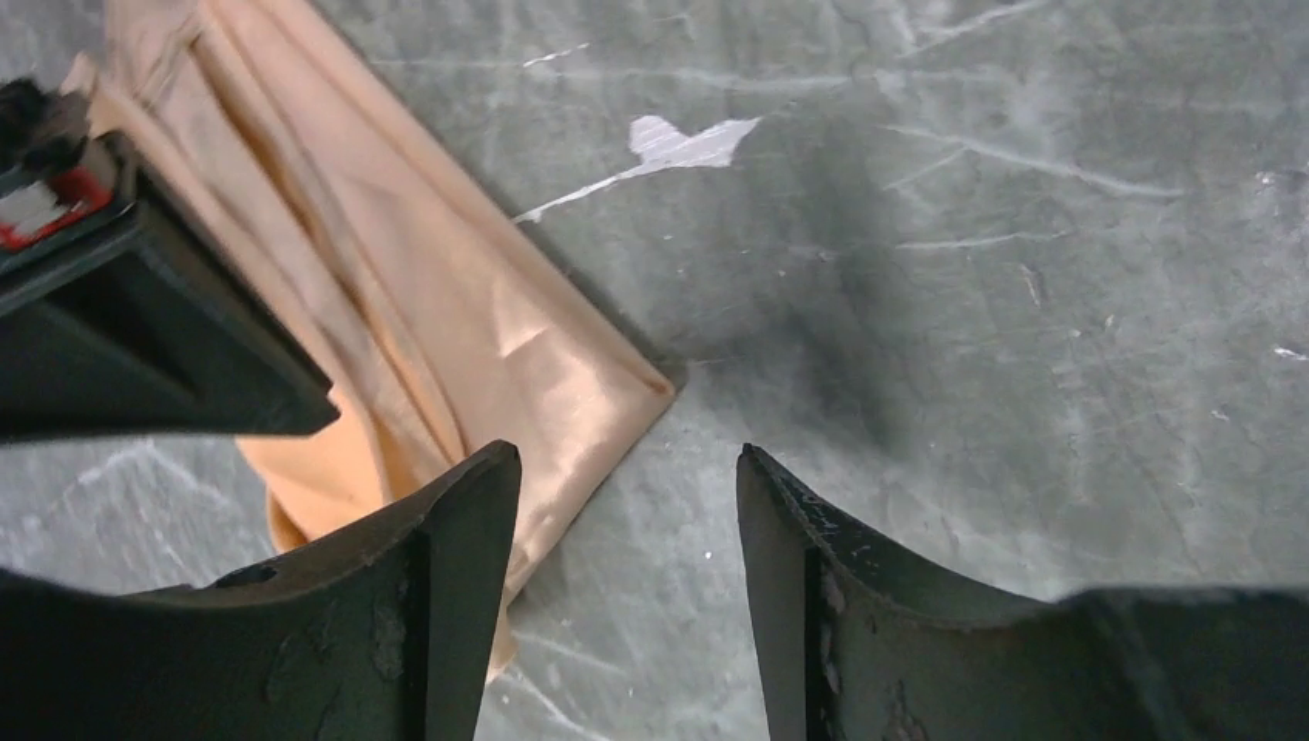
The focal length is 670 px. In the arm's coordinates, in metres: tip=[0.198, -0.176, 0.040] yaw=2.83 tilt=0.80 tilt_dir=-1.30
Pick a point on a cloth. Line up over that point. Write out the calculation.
Cloth: pixel (470, 355)
Going straight down, the gripper lands at: (692, 414)
Gap right in the picture ≈ -0.071 m
Gap up in the picture ≈ 0.009 m
Picture right, in the arm's axes = (cos(yaw), sin(yaw)) = (cos(2.83), sin(2.83)) = (-0.952, 0.307)
Picture up, in the arm's axes = (-sin(yaw), cos(yaw)) = (-0.307, -0.952)
Move = gap right · picture right + gap up · picture up = -0.071 · (-0.952, 0.307) + 0.009 · (-0.307, -0.952) = (0.065, -0.030) m
New position = tip + move = (0.198, -0.176) + (0.065, -0.030) = (0.263, -0.206) m
Distance to move = √(0.065² + (-0.030)²) = 0.072 m
Lined up before moving (within 0.02 m)? 0.072 ≥ 0.02, so no
